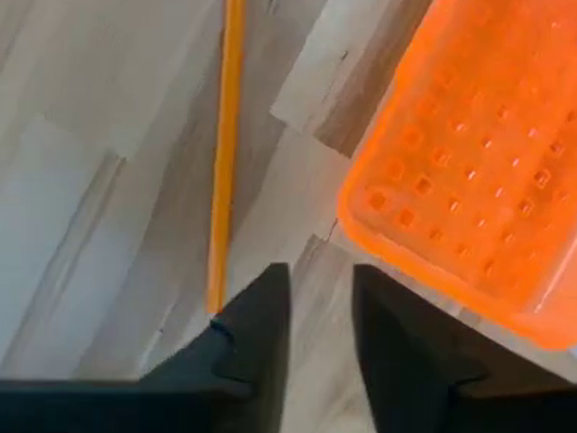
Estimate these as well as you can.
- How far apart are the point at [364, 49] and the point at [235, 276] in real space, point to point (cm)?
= 12.1
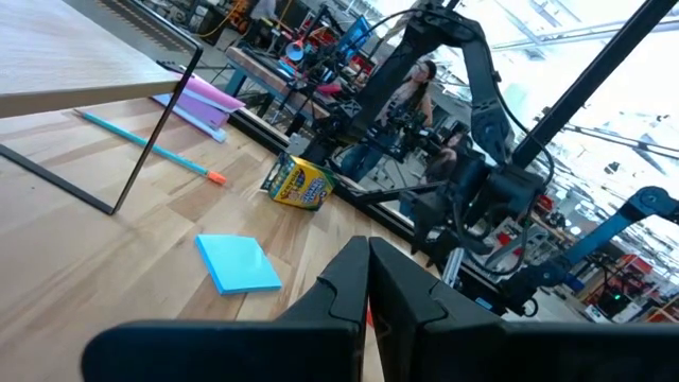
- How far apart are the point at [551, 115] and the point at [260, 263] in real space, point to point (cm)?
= 66.3
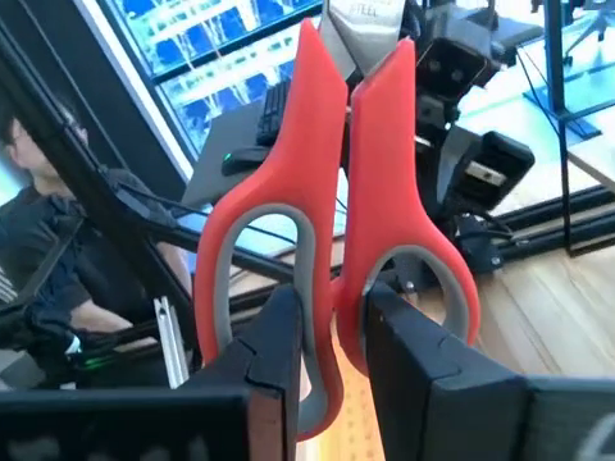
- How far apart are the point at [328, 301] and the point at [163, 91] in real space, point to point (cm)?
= 320.2
